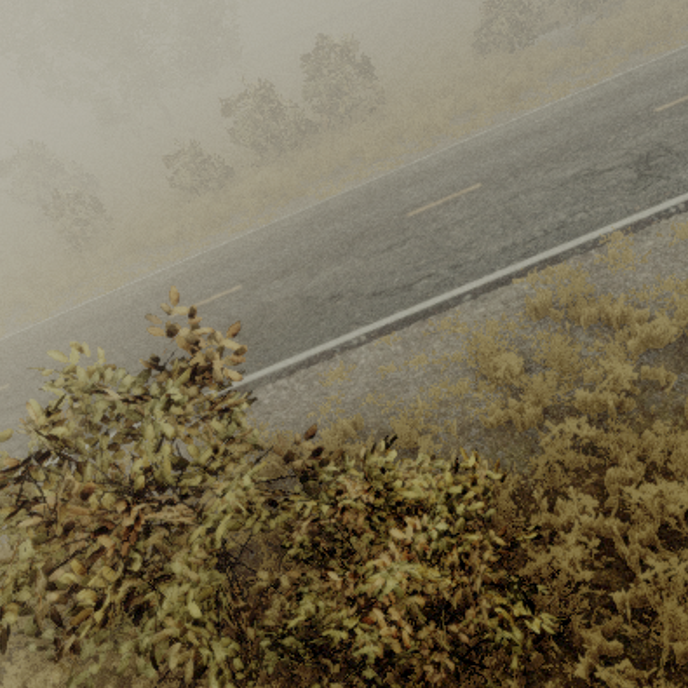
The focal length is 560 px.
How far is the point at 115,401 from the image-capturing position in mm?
4583

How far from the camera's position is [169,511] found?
181 inches

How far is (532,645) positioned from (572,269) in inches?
254

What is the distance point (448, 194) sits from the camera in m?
13.0

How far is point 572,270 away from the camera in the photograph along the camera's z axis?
924cm

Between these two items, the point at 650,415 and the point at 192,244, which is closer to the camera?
the point at 650,415

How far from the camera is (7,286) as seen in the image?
759 inches

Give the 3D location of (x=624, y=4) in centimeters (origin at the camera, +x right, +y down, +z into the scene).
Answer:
(1031, -1230, 2179)

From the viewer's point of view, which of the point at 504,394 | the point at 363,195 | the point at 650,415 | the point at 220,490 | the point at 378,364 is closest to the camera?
the point at 220,490

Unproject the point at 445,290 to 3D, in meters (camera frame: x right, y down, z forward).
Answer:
(1.79, -0.90, 9.98)

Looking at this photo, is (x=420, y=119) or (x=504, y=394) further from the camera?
(x=420, y=119)

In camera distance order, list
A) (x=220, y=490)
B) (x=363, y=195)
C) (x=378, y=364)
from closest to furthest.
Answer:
(x=220, y=490)
(x=378, y=364)
(x=363, y=195)

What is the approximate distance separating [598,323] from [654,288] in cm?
103

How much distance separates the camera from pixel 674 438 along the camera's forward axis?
19.4 feet

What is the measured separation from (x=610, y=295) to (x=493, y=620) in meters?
5.49

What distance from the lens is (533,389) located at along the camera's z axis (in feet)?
22.8

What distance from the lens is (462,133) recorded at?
16809 mm

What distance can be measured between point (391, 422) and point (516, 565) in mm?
2527

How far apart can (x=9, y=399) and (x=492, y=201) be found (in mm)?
11273

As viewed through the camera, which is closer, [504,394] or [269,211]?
[504,394]

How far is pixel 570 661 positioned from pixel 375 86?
2080cm

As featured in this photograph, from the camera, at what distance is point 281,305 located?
11472mm
